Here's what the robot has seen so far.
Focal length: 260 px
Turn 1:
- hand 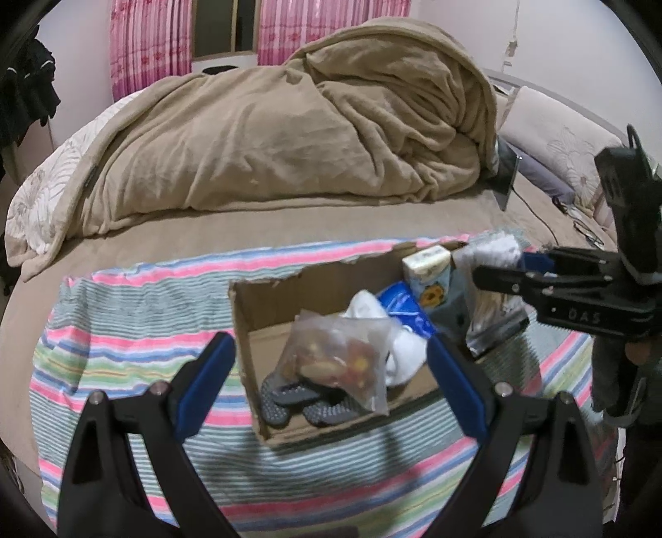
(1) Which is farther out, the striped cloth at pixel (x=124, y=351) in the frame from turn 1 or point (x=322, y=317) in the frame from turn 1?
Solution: striped cloth at pixel (x=124, y=351) in the frame from turn 1
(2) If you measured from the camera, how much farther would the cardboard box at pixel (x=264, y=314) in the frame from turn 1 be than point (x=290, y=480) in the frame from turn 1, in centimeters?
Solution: 7.7
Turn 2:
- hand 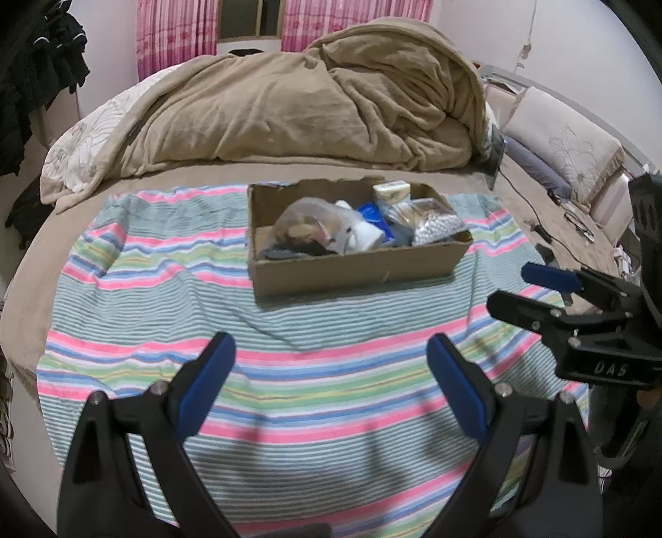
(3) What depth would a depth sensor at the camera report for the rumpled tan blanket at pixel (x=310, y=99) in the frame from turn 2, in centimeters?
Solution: 44.5
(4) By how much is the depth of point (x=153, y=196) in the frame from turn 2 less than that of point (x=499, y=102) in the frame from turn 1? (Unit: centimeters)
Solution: 73.5
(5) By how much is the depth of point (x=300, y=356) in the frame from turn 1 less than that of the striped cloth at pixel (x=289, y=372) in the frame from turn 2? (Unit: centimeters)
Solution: 7.3
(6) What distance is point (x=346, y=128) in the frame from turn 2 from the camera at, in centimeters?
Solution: 47.9
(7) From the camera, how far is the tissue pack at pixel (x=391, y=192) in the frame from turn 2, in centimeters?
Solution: 30.8
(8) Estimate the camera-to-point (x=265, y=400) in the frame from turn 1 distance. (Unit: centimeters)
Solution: 16.5
